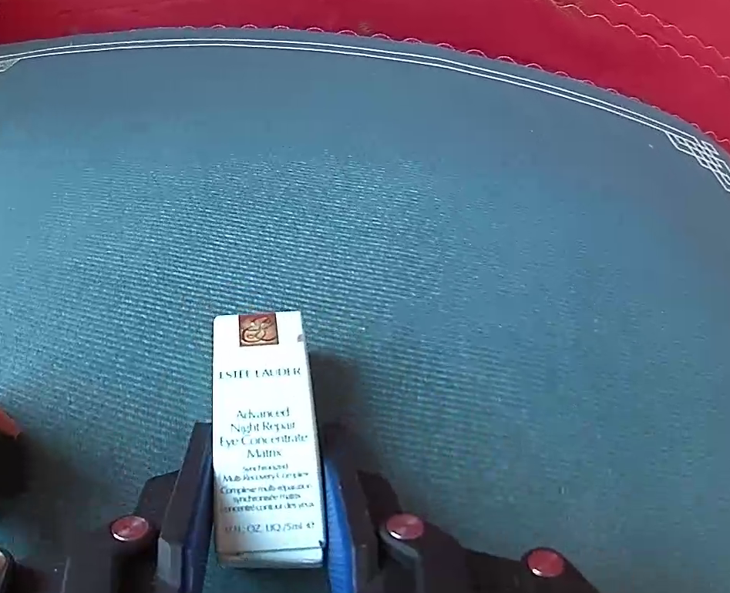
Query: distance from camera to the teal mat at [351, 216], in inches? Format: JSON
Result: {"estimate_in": 7.5}
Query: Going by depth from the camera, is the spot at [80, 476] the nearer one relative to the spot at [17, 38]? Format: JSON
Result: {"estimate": true}
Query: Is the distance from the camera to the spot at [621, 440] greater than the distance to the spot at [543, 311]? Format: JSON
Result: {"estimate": false}
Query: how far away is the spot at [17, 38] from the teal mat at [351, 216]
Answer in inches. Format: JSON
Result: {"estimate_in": 19.8}
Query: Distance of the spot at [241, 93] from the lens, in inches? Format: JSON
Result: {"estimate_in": 10.2}
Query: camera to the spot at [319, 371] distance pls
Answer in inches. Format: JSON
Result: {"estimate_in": 5.6}
